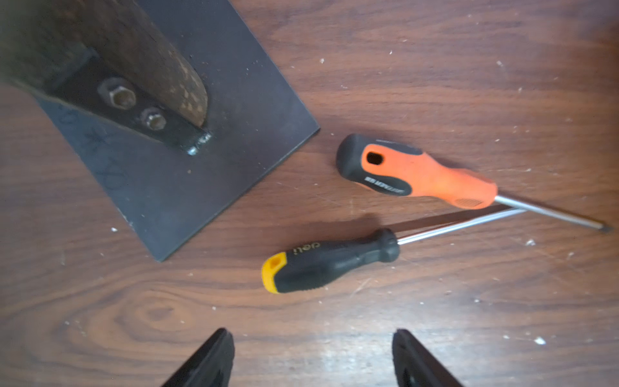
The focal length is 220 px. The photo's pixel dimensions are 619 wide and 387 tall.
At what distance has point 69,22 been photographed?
0.063 m

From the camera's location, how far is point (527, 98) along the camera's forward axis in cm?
15.5

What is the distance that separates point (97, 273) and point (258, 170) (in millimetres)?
130

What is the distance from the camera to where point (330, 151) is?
15.3 centimetres

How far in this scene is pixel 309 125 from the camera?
0.490ft

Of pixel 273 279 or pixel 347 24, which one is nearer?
pixel 273 279

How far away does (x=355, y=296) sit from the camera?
154 mm

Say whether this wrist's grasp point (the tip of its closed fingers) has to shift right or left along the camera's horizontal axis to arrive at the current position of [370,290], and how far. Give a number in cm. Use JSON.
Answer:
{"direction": "right", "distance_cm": 4.3}

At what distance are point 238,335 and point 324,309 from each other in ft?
0.205

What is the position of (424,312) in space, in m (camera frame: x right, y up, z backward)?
(0.082, -0.069, -0.155)

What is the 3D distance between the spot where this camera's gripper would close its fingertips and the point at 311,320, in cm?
6.2

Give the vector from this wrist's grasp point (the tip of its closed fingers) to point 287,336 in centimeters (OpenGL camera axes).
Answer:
(-1.6, -3.3, -5.8)

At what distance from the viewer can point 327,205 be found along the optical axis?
15.3 cm

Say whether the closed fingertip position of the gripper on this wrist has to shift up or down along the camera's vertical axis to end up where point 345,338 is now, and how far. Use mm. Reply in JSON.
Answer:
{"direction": "down", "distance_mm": 35}

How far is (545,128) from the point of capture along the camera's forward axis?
0.155 m

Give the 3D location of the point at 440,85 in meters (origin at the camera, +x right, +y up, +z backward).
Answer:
(0.092, 0.082, -0.154)

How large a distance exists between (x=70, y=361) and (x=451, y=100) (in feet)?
1.049

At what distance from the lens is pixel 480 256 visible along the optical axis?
0.156 metres

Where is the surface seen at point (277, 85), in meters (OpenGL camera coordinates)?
(-0.022, 0.079, -0.149)

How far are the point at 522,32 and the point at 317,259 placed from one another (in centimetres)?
20.8

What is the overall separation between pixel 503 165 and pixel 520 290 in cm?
8.6

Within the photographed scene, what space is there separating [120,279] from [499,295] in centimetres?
26.9

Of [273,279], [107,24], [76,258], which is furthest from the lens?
[76,258]

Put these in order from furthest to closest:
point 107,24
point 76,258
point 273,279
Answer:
point 76,258 > point 273,279 > point 107,24

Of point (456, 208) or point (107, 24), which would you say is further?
point (456, 208)

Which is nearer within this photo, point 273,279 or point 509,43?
point 273,279

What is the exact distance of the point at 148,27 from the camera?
0.304ft
